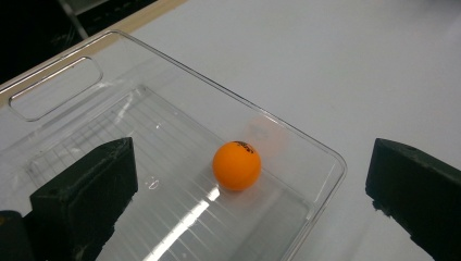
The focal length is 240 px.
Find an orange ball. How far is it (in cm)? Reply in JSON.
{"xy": [236, 160], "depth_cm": 18.4}
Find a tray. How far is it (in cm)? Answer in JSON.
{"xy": [114, 91], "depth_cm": 30.8}
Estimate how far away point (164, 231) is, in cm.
19.7
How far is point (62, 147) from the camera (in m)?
0.259
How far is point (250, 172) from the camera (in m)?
0.186
